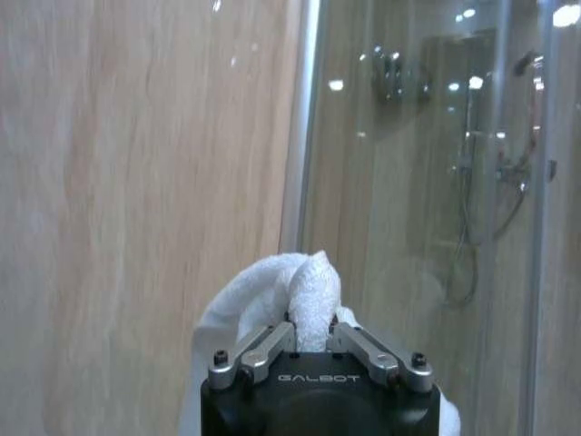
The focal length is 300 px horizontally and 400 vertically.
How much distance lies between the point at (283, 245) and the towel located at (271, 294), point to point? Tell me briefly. Looks like 45.0 cm.
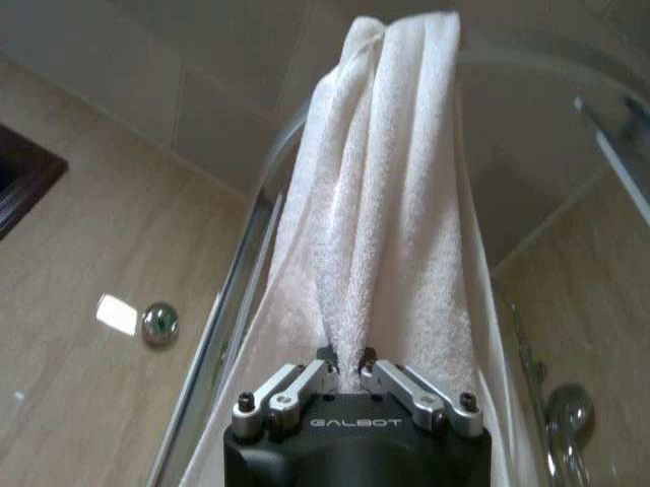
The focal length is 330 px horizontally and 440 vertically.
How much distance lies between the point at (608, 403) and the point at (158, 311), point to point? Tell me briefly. Looks like 112.0 cm.
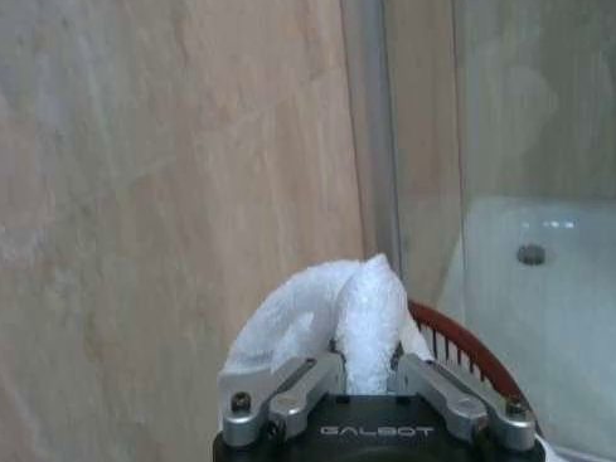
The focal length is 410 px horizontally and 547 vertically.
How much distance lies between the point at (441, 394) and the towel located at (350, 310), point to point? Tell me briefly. Looks like 4.3 cm.
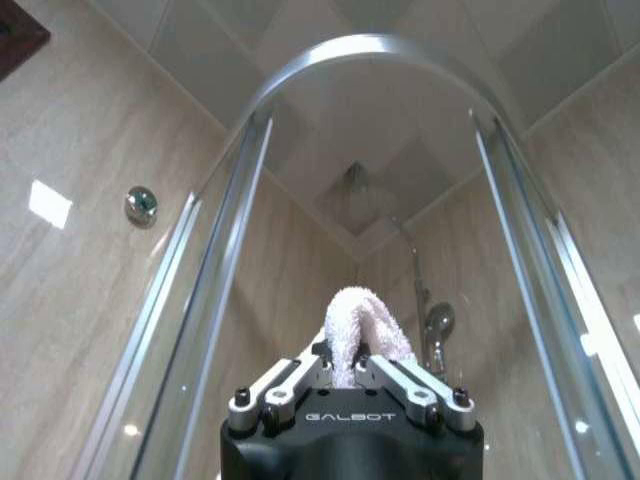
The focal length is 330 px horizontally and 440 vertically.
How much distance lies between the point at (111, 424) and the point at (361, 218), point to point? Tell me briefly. Looks like 92.1 cm.
